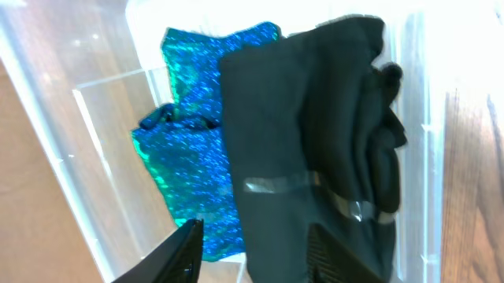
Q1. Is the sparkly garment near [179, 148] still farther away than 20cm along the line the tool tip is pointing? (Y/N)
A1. N

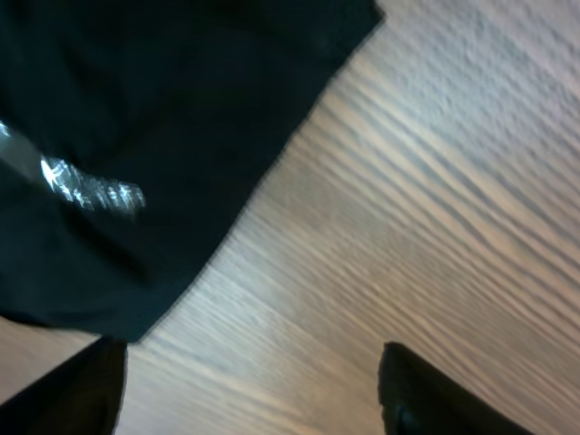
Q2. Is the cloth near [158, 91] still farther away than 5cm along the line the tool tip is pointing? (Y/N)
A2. Y

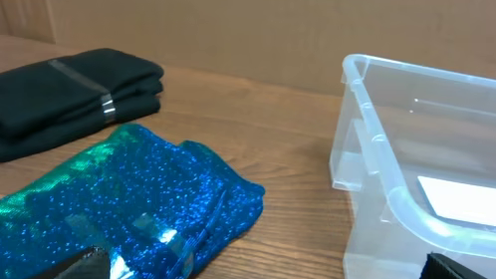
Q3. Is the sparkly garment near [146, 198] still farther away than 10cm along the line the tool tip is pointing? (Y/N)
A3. Y

